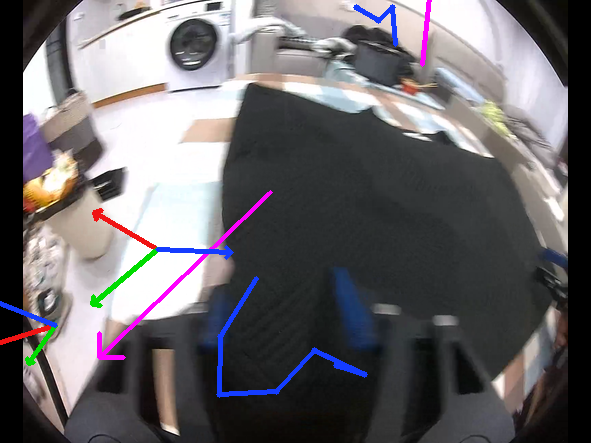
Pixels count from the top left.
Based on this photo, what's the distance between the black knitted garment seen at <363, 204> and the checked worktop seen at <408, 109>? Around 42.8 cm.
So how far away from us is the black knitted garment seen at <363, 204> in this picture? Around 15.9 cm.
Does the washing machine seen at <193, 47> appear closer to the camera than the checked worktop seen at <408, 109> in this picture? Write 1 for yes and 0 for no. 0
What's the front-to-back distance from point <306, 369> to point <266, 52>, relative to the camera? Around 114.7 cm.
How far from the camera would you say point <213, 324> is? Around 6.9 cm.
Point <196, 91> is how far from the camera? Around 156.3 cm.
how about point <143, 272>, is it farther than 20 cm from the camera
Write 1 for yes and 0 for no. 0
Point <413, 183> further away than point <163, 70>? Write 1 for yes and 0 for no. 0
